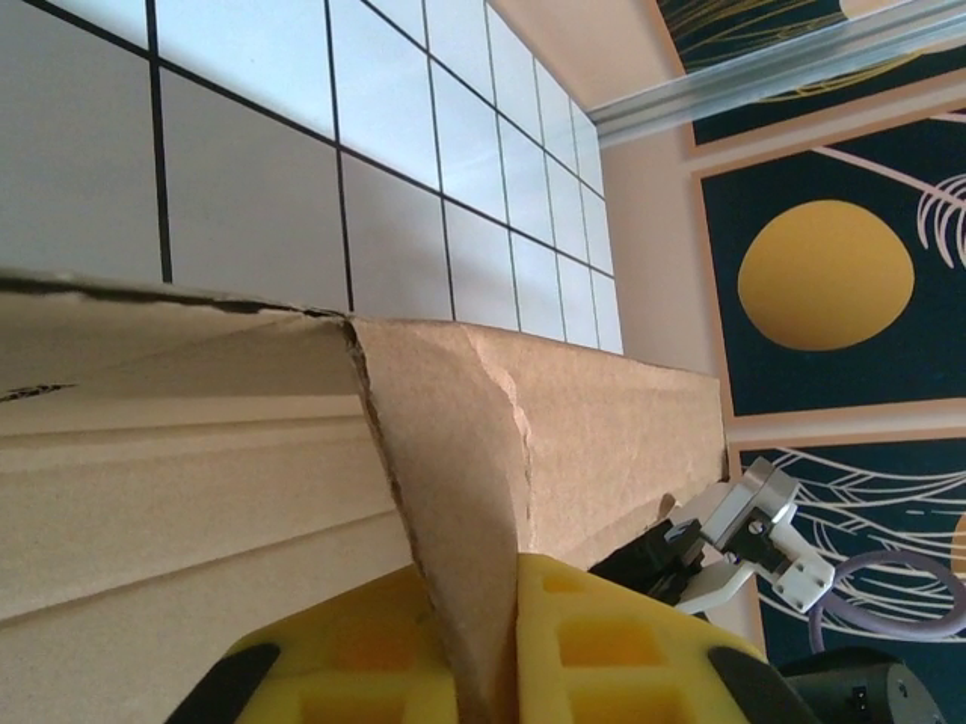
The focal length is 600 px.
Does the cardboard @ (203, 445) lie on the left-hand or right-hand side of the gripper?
left
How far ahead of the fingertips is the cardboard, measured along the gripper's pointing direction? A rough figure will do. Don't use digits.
eleven centimetres
